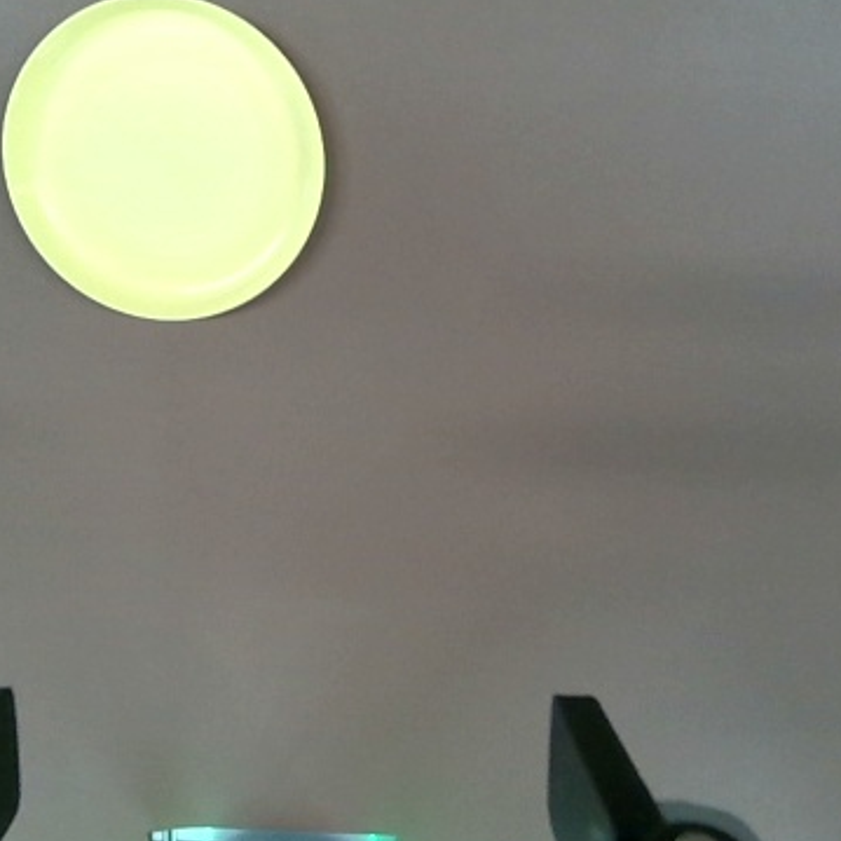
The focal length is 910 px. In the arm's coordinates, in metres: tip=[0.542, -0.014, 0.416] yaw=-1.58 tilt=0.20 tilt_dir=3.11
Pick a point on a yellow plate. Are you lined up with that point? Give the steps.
Yellow plate: at (162, 127)
Where the gripper would land: (330, 276)
Error right in the picture: about -0.097 m
Error up in the picture: about 0.091 m
Picture right, in the arm's axes = (cos(yaw), sin(yaw)) = (cos(-1.58), sin(-1.58)) = (-0.009, -1.000)
Picture up, in the arm's axes = (-sin(yaw), cos(yaw)) = (1.000, -0.009)
Move = error right * picture right + error up * picture up = -0.097 * (-0.009, -1.000) + 0.091 * (1.000, -0.009) = (0.092, 0.096) m
New position = tip + move = (0.542, -0.014) + (0.092, 0.096) = (0.634, 0.082) m
Length of the move = sqrt(0.092^2 + 0.096^2) = 0.133 m
Lined up (within 0.02 m)? 0.133 >= 0.02, so no
